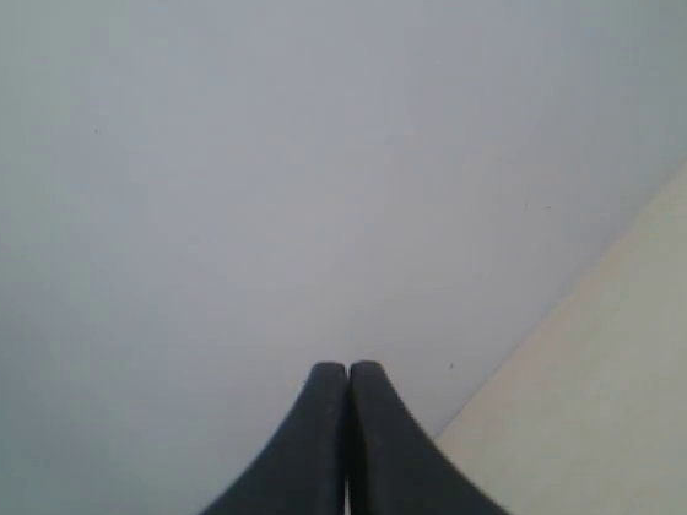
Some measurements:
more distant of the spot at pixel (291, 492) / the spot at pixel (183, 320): the spot at pixel (183, 320)
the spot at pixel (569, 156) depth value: 24.0 inches
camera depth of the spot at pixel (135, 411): 28.5 inches
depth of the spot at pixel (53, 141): 23.5 inches
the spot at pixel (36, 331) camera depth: 26.7 inches
